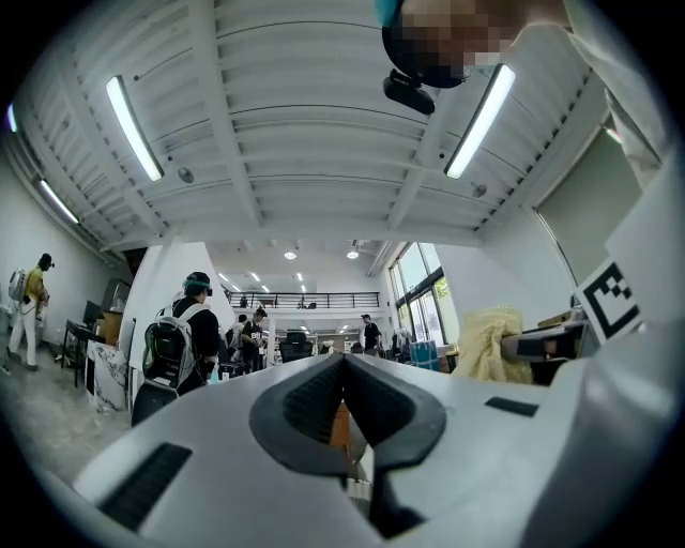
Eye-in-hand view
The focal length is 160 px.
Prompt: Would you say the spot at (221, 240) sits under 0.9 metres away from the camera?
a. Yes b. No
Response: b

Prompt: Please identify which of the spot at (274, 218) and the spot at (402, 189) is nearest the camera.
a. the spot at (274, 218) b. the spot at (402, 189)
Response: b

Prompt: For this photo, is the spot at (225, 269) or the spot at (454, 275) closer to the camera?
a. the spot at (225, 269) b. the spot at (454, 275)
Response: b

Prompt: So how far away from us is the spot at (291, 325) in this picture?
a. 10.1 metres b. 6.4 metres
Response: b

Prompt: Depth to the spot at (252, 229), please.
a. 2.1 metres b. 1.0 metres
Response: a

